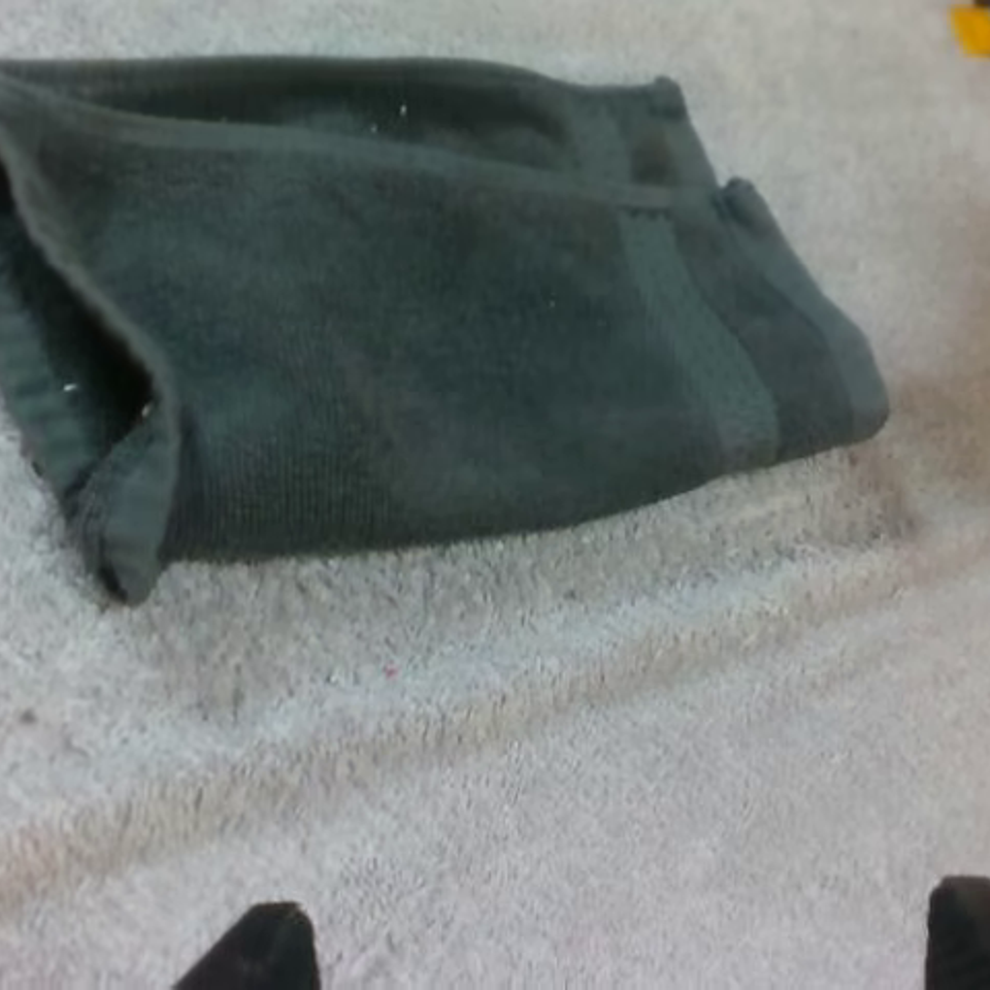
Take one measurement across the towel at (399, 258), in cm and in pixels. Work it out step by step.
True span ≈ 15.5 cm
Edge pixels: (365, 61), (449, 539)
Span in the image = √((449 - 365)² + (539 - 61)²) = 485 px
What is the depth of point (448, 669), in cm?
35.4
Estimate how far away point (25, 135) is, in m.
0.32
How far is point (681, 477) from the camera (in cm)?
42.7
